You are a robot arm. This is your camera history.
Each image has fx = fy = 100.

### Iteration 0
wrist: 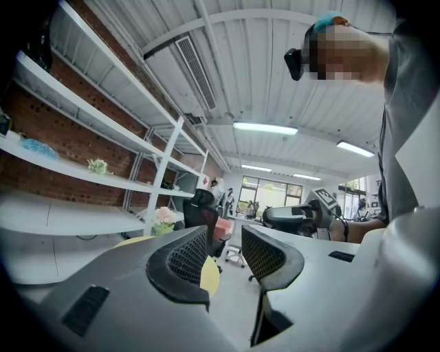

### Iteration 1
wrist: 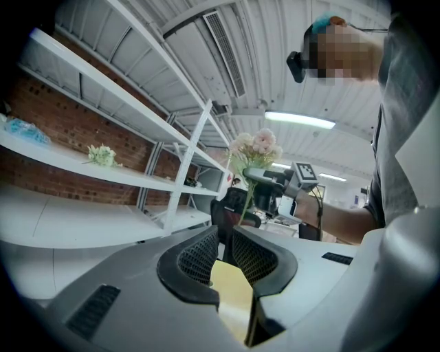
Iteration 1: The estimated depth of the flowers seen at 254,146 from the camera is 0.27 meters.
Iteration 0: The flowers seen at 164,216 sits 0.46 meters from the camera.
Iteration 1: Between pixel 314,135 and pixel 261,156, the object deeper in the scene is pixel 314,135.
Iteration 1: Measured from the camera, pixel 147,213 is 1.07 meters away.
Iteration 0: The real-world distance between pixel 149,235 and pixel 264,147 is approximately 3.42 meters.
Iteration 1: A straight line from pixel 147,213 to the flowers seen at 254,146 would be 1.38 meters long.
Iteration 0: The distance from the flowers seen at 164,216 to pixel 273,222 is 0.49 meters.
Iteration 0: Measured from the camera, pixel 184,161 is 2.40 meters away.
